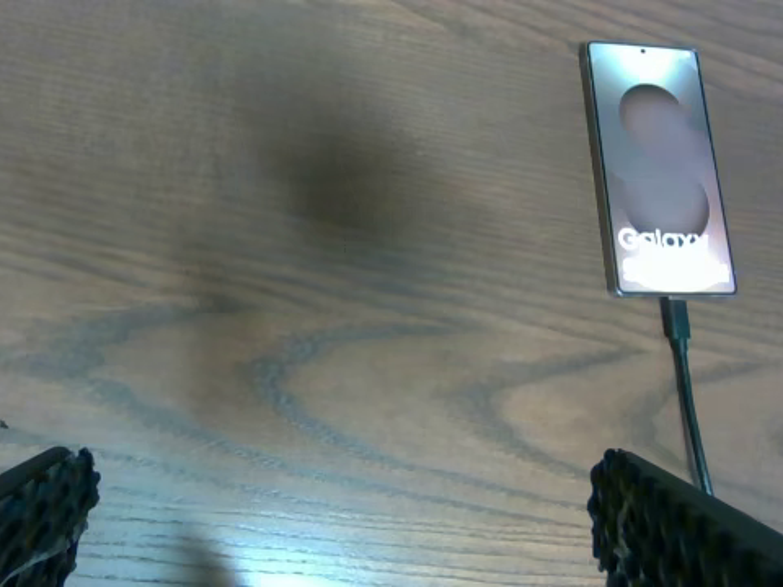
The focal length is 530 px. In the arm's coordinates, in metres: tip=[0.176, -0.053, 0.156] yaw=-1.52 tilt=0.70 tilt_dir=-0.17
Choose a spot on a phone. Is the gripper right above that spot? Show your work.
Phone: at (659, 201)
Spot straight below the gripper: (279, 440)
Gap right in the picture ≈ 0.215 m
Gap up in the picture ≈ 0.134 m
Picture right, in the arm's axes = (cos(yaw), sin(yaw)) = (cos(-1.52), sin(-1.52)) = (0.051, -0.999)
Picture up, in the arm's axes = (-sin(yaw), cos(yaw)) = (0.999, 0.051)
Move = gap right × picture right + gap up × picture up = 0.215 × (0.051, -0.999) + 0.134 × (0.999, 0.051) = (0.145, -0.208) m
New position = tip + move = (0.176, -0.053) + (0.145, -0.208) = (0.321, -0.261) m
Distance to move = √(0.145² + (-0.208)²) = 0.254 m
Lined up (within 0.02 m)? 0.254 ≥ 0.02, so no
